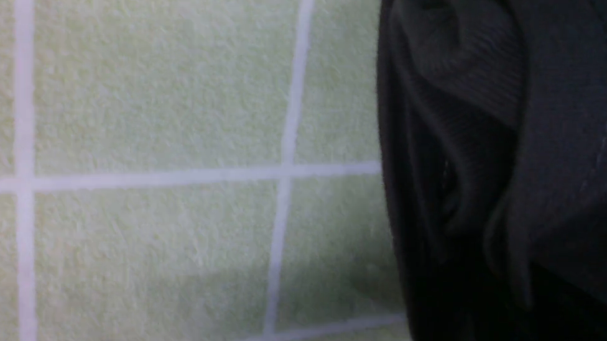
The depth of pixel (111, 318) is 4 inches.
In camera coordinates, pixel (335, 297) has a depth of 5 inches.
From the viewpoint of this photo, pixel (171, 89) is 4 inches away.
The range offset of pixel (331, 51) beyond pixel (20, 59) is 1 inch.
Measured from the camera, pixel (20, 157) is 3 inches away.
